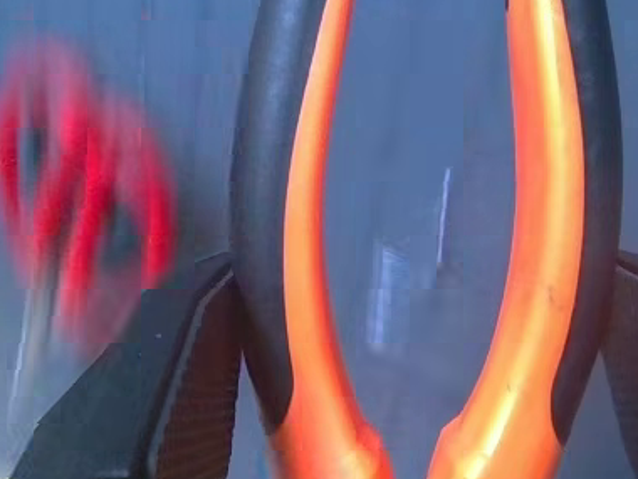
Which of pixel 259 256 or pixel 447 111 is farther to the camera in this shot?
pixel 447 111

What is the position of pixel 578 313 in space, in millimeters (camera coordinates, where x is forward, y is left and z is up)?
(80, -32, -9)

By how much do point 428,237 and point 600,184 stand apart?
0.124 meters

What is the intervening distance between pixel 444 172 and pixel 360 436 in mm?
123

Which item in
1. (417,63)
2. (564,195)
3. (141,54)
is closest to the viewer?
(564,195)

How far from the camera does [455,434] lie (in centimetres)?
8.4

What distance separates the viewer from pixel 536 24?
80 millimetres

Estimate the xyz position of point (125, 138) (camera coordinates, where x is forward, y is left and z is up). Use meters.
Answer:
(0.233, 0.068, 0.035)

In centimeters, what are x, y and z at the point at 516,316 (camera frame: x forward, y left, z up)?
(8.2, -2.5, -1.0)

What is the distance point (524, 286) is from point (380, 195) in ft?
0.409

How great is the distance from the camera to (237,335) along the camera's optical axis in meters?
0.088

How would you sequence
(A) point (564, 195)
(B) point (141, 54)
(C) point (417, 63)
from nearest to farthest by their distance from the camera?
(A) point (564, 195) → (C) point (417, 63) → (B) point (141, 54)

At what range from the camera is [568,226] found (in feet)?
0.259

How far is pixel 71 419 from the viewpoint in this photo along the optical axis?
2.62 inches

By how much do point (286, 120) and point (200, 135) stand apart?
0.480ft

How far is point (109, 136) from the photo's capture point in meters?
0.234

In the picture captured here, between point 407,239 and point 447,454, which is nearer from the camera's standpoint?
point 447,454

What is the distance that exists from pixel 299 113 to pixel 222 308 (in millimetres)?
26

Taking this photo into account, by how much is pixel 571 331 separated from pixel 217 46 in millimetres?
160

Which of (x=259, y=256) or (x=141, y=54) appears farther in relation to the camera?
(x=141, y=54)

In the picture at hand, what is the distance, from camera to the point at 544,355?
80mm

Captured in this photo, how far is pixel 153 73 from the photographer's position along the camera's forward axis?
0.221m

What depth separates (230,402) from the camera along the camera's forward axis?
8.6 centimetres
